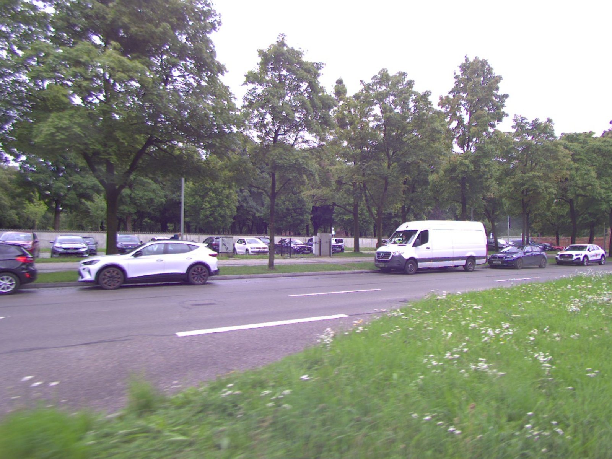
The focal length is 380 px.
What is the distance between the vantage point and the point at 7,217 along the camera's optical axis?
254 ft

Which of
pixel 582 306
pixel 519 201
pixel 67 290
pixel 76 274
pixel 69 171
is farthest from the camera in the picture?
pixel 69 171

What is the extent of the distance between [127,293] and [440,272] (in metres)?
13.1

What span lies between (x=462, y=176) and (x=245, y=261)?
14.9m

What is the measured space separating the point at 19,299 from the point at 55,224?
45.0 m

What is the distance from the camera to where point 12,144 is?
12659 mm

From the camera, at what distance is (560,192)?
32.9 meters

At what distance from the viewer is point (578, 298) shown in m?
6.72

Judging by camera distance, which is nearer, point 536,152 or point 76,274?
point 76,274

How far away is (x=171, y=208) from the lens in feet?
234

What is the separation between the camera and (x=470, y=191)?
23.9 meters

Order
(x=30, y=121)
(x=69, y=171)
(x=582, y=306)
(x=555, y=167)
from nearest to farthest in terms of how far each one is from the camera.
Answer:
(x=582, y=306) < (x=30, y=121) < (x=555, y=167) < (x=69, y=171)

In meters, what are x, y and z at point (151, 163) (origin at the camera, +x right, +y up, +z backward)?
(-6.28, 2.55, -15.34)

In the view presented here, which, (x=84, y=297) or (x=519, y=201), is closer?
(x=84, y=297)

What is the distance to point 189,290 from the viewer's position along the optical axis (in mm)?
10562

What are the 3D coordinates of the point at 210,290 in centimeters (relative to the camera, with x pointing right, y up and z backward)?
(-274, -168, -1077)

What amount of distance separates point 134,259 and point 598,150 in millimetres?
36530

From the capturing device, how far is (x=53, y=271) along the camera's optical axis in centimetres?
1412

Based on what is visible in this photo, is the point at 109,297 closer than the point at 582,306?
No

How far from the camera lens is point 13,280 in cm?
1053

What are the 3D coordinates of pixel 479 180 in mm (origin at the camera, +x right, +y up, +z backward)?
(10800, 2914, -23419)

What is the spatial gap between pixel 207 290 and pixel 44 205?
45.5m

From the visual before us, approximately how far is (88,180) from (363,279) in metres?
43.1
